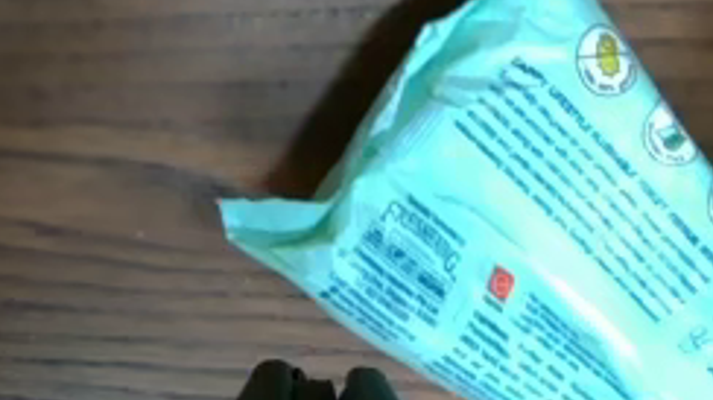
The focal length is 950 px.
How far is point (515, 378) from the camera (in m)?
0.175
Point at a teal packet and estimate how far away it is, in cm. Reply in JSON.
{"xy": [527, 240], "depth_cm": 17.6}
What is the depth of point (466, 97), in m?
0.162
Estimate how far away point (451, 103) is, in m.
0.162
